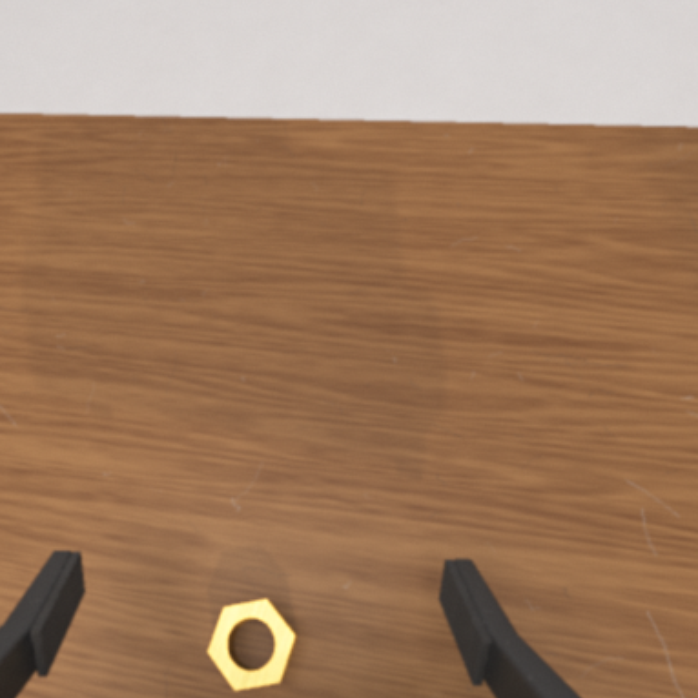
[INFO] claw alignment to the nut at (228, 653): 12 millimeters to the left, 38 millimeters down
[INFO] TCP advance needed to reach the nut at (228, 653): 8 millimeters
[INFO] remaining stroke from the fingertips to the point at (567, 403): 65 millimeters
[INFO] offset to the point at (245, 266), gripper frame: 10 millimeters to the left, 73 millimeters up, 128 millimeters forward
